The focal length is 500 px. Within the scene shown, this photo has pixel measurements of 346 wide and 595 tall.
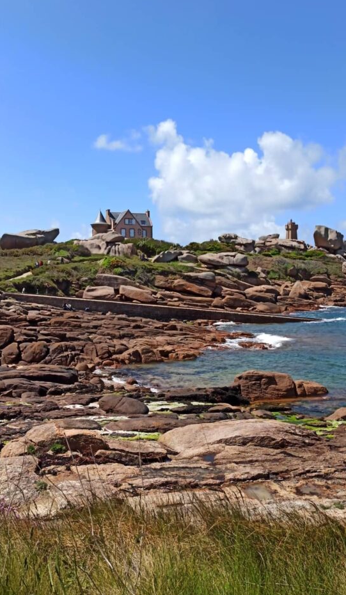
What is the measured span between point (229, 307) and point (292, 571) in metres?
41.5

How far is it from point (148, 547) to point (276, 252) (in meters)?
73.0

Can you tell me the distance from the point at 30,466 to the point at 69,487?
1.10m

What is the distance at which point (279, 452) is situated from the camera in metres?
9.21

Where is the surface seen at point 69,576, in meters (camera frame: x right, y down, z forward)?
(-0.62, 1.67, 2.99)

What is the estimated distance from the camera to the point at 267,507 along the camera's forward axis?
514 cm

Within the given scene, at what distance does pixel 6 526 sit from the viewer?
3780mm

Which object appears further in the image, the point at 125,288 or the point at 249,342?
the point at 125,288

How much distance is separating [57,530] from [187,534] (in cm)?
102

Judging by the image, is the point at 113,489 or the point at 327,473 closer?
the point at 113,489

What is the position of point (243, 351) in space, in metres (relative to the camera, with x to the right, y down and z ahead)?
(3.79, 2.89, 26.62)

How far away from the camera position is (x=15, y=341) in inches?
931

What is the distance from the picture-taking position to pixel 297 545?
3.65m

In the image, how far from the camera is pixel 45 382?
1667 centimetres

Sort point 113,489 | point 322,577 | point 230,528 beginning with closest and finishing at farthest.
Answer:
1. point 322,577
2. point 230,528
3. point 113,489

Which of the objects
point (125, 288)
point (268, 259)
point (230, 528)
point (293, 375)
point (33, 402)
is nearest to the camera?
point (230, 528)

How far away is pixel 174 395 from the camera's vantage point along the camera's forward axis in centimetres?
1576

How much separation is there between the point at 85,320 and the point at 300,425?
2067 cm

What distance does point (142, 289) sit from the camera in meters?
43.8

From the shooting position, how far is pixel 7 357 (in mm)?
21986

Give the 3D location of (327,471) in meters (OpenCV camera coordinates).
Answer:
(2.57, 2.90, 8.27)

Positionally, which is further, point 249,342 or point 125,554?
point 249,342

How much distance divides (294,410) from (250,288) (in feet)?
121
